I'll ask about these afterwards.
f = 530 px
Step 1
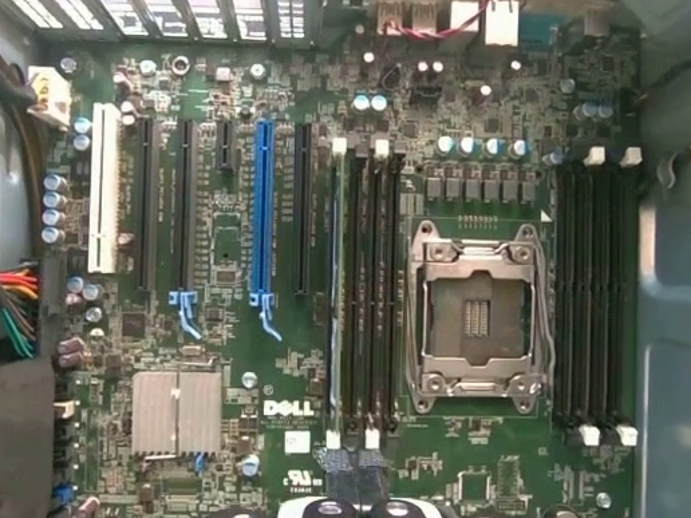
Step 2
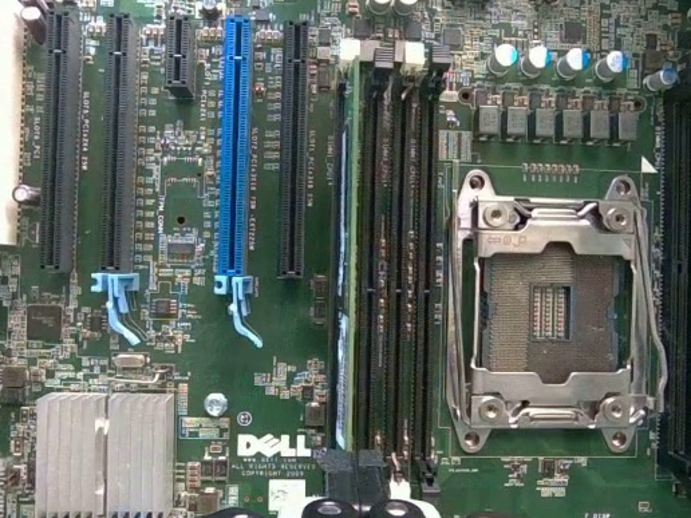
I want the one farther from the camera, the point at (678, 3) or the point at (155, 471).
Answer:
the point at (678, 3)
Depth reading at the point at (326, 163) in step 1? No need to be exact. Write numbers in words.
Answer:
two hundred eighty-seven millimetres
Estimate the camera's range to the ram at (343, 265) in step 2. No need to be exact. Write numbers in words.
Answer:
one hundred eighty-four millimetres
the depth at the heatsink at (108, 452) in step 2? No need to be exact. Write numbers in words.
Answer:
one hundred seventy-five millimetres
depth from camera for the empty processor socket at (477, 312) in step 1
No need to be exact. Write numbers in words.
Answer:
two hundred eighty-eight millimetres
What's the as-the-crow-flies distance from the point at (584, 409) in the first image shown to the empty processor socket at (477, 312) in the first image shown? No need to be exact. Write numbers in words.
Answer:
seventy-nine millimetres
